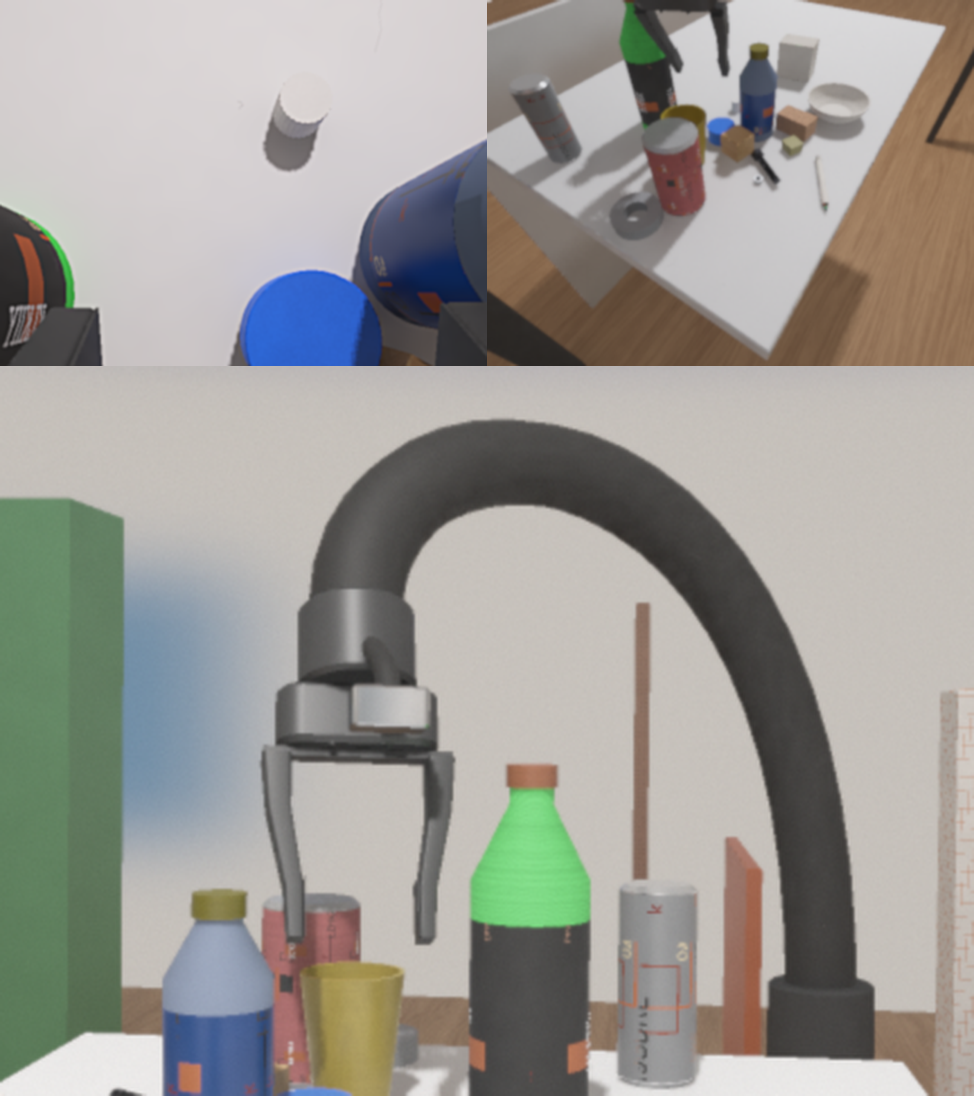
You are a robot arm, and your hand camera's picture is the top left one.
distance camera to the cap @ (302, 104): 22.6 centimeters
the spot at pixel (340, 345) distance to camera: 20.5 centimeters
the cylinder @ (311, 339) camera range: 20.5 centimeters
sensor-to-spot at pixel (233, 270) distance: 23.4 centimeters
